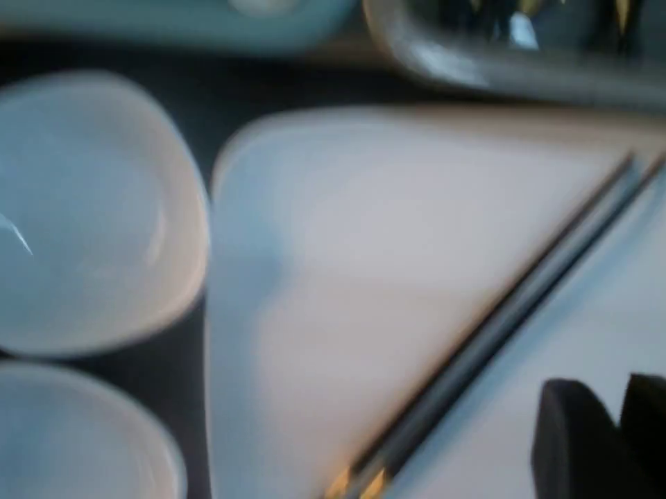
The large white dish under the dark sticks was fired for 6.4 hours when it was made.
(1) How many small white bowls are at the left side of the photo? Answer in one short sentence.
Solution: There are two small white bowls at the left side.
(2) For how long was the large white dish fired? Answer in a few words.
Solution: 6.4 hours
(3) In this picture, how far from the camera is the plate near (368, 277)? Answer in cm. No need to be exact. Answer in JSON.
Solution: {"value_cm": 30}
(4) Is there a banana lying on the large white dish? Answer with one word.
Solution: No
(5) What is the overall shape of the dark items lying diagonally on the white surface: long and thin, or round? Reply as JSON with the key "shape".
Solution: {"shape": "long and thin"}
